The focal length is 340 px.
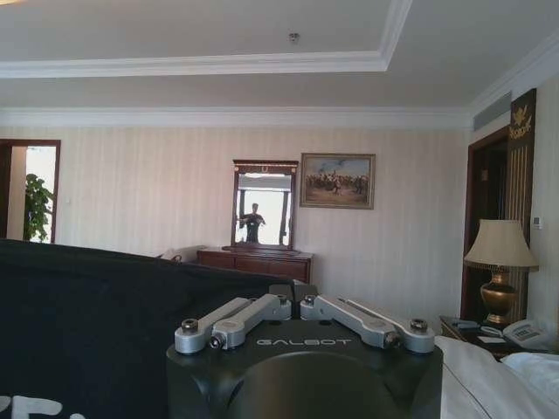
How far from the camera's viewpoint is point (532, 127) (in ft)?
7.704

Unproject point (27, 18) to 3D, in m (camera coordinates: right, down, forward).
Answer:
(-1.753, -1.366, 2.411)

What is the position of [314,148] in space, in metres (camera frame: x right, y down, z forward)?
(0.421, -0.683, 3.735)

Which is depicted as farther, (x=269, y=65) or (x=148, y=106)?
(x=148, y=106)

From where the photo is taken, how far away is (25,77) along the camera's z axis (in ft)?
10.443

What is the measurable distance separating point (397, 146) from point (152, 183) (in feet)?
9.153

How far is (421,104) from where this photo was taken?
11.292 feet

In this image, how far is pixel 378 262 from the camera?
3604mm

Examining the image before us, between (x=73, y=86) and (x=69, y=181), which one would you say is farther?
(x=69, y=181)

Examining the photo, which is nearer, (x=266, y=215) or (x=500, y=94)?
(x=500, y=94)

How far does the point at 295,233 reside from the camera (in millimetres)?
3751

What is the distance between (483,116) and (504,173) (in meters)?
0.560

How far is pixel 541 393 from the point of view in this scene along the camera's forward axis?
4.586 ft

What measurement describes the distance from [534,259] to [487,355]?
917 mm

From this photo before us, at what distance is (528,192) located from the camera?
7.695 feet

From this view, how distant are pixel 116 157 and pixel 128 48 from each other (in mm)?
1645

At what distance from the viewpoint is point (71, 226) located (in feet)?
13.687

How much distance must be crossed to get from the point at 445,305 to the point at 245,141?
8.998 ft

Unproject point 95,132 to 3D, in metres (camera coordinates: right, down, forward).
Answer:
(-2.188, -0.967, 4.147)

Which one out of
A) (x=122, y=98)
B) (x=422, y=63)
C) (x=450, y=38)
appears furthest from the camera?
(x=122, y=98)

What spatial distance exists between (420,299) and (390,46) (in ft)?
8.079

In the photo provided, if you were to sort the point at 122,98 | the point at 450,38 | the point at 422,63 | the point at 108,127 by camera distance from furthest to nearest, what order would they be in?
the point at 108,127 → the point at 122,98 → the point at 422,63 → the point at 450,38

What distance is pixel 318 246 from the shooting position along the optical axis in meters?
3.711
